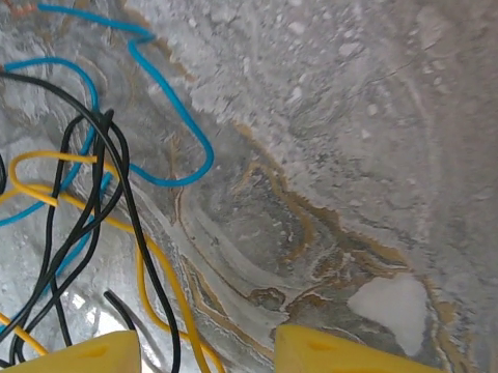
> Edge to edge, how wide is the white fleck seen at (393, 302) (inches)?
0.7 inches
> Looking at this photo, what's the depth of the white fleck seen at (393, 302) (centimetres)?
10.8 centimetres
